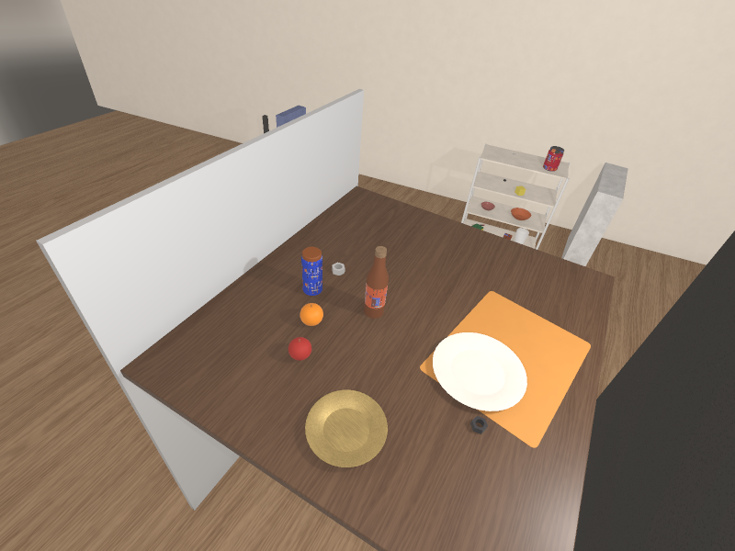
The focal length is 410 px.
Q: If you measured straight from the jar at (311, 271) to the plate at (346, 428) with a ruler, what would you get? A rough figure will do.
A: 45 cm
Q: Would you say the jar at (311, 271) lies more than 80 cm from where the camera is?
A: yes
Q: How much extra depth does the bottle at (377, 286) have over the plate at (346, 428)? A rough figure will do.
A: 18 cm
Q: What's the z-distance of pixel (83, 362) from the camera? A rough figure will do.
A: 205 cm
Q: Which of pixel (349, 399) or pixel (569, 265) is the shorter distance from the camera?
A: pixel (349, 399)
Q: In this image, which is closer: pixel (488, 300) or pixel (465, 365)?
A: pixel (465, 365)
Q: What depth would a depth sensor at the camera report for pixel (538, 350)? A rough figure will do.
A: 114 cm
